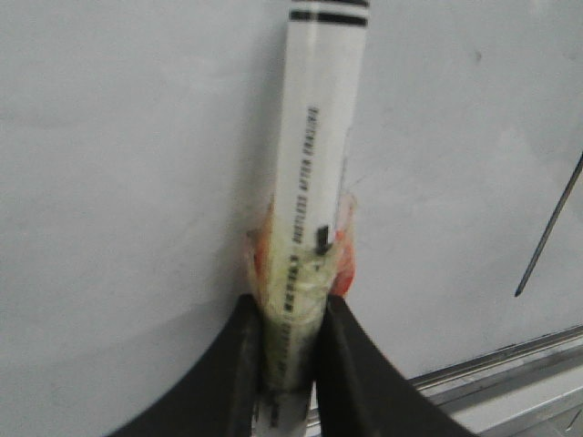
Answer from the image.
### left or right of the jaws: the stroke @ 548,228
Right

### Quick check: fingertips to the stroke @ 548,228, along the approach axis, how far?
About 6.4 centimeters

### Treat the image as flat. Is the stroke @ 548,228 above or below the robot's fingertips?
Above

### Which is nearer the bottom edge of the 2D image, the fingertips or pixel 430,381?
Pixel 430,381

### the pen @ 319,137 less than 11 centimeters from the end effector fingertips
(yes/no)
Yes

